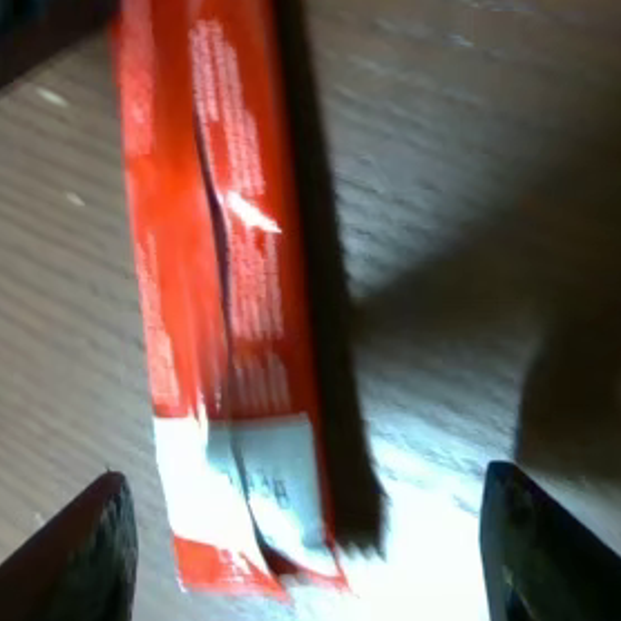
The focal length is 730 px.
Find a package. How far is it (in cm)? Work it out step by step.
Location: (197, 59)
Edges: (135, 240), (299, 220)
Apparent size = sqrt((299 - 135)^2 + (240 - 220)^2) = 165 px
Actual size ≈ 2.5 cm
Distance = focal length * actual size / apparent size = 730 * 2.5 / 165 = 11.1 cm
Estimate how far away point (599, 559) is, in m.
0.068
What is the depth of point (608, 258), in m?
0.092
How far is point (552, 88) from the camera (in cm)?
9.1
